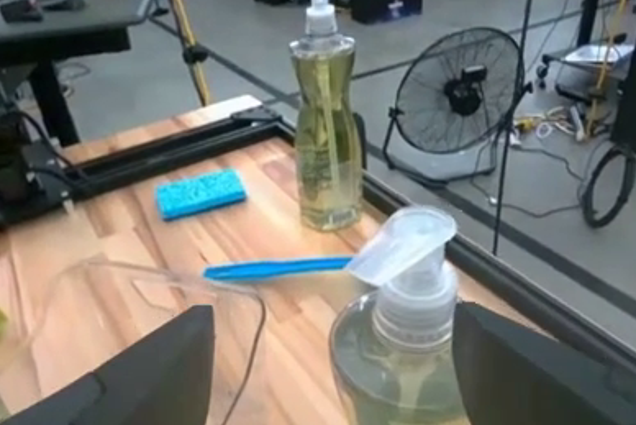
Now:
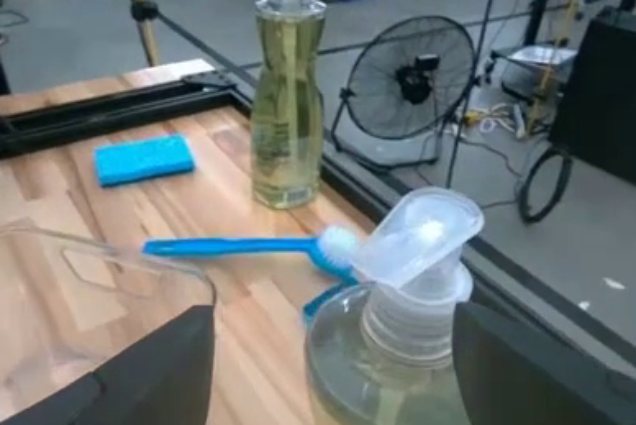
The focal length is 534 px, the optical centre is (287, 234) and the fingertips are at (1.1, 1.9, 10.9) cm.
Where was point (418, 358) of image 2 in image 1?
[420, 346]
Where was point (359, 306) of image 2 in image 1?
[371, 307]
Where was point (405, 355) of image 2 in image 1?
[409, 344]
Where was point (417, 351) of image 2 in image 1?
[418, 340]
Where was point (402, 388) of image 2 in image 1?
[412, 373]
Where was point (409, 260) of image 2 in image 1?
[395, 264]
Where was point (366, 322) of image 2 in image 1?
[375, 320]
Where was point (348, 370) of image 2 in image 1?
[366, 363]
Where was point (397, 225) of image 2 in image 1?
[387, 237]
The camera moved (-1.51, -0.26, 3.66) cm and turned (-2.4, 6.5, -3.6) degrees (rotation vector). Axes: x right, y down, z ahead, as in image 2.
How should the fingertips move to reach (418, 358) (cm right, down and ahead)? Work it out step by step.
In image 1: (420, 346)
Lens distortion: small
With the camera's turn undone = (420, 346) rotated by (2.4, -6.5, 3.6) degrees = (350, 327)
Shift in x = 350 − 418 = -68 px
Pixels from centre = 350 − 287 = 63 px
Depth = (focal length × move right − pixels from centre × move ahead) ÷ shift = (534 × (-1.51) − 63 × 3.66) ÷ (-68) = (-806.34 − 230.58) ÷ (-68) = -1036.92 ÷ (-68) = 15.2 cm
Right of the camera = (x − centre x) × depth ÷ focal length = (418 − 287) × 15.2 ÷ 534 = 3.7 cm
Down from the camera = (y − centre y) × depth ÷ focal length = (358 − 234) × 15.2 ÷ 534 = 3.5 cm
From the fingertips = (right, down, depth) − fingertips = (3.7, 3.5, 15.2) − (1.1, 1.9, 10.9) = (2.6, 1.6, 4.3) cm
Between the fingers? no
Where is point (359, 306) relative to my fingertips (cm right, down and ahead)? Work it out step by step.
In image 1: (371, 307)
Lens distortion: small
With the camera's turn undone = (371, 307) rotated by (2.4, -6.5, 3.6) degrees = (306, 287)
Shift in x = 306 − 359 = -53 px
Pixels from centre = 306 − 287 = 19 px
Depth = (focal length × move right − pixels from centre × move ahead) ÷ shift = (534 × (-1.51) − 19 × 3.66) ÷ (-53) = (-806.34 − 69.54) ÷ (-53) = -875.88 ÷ (-53) = 16.5 cm
Right of the camera = (x − centre x) × depth ÷ focal length = (359 − 287) × 16.5 ÷ 534 = 2.2 cm
Down from the camera = (y − centre y) × depth ÷ focal length = (306 − 234) × 16.5 ÷ 534 = 2.2 cm
From the fingertips = (right, down, depth) − fingertips = (2.2, 2.2, 16.5) − (1.1, 1.9, 10.9) = (1.1, 0.3, 5.6) cm
Between the fingers? no
